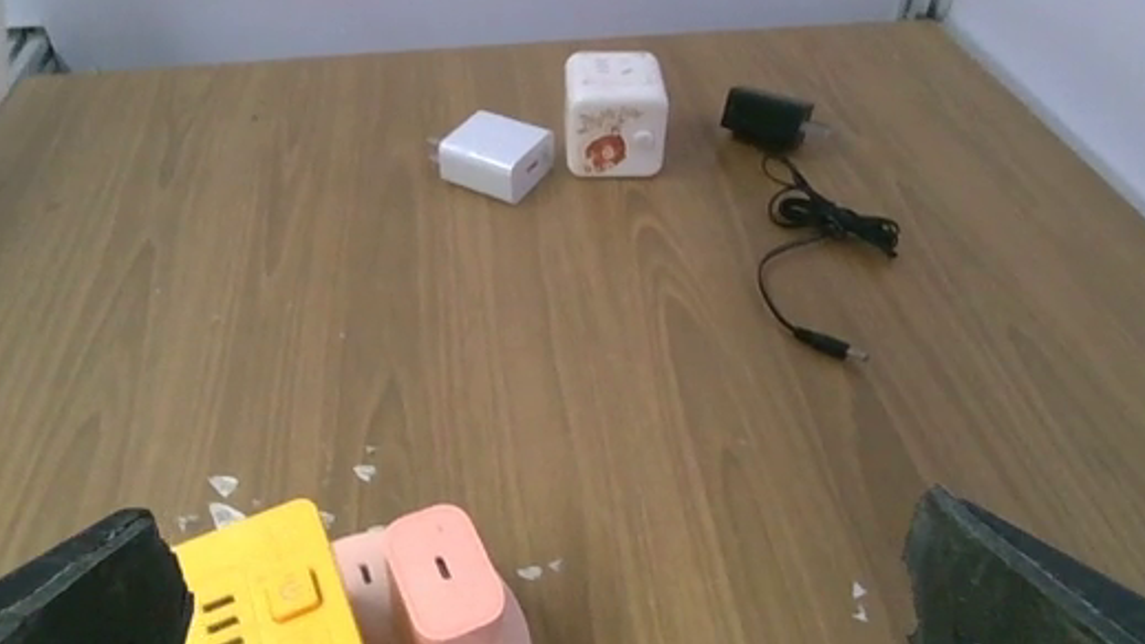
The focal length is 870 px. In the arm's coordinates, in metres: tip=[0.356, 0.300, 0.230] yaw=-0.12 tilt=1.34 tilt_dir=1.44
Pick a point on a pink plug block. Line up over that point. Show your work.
Pink plug block: at (446, 587)
Spot straight below the gripper: below the image
Offset right in the image ≈ -0.025 m
Offset up in the image ≈ 0.079 m
Image right, in the arm's axes = (cos(yaw), sin(yaw)) = (cos(-0.12), sin(-0.12)) = (0.993, -0.120)
Image up, in the arm's axes = (-sin(yaw), cos(yaw)) = (0.120, 0.993)
Move = offset right · image right + offset up · image up = -0.025 · (0.993, -0.120) + 0.079 · (0.120, 0.993) = (-0.015, 0.081) m
Goal = tip + move = (0.356, 0.300) + (-0.015, 0.081) = (0.341, 0.381) m
Length of the move = √((-0.015)² + 0.081²) = 0.082 m
Lined up already (within 0.02 m)? 0.082 ≥ 0.02, so no
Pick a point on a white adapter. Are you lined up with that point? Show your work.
White adapter: at (497, 155)
Spot straight below the gripper: below the image
Offset right in the image ≈ -0.021 m
Offset up in the image ≈ 0.366 m
Image right, in the arm's axes = (cos(yaw), sin(yaw)) = (cos(-0.12), sin(-0.12)) = (0.993, -0.120)
Image up, in the arm's axes = (-sin(yaw), cos(yaw)) = (0.120, 0.993)
Move = offset right · image right + offset up · image up = -0.021 · (0.993, -0.120) + 0.366 · (0.120, 0.993) = (0.023, 0.366) m
Goal = tip + move = (0.356, 0.300) + (0.023, 0.366) = (0.379, 0.666) m
Length of the move = √(0.023² + 0.366²) = 0.367 m
Lined up (within 0.02 m)? 0.367 ≥ 0.02, so no
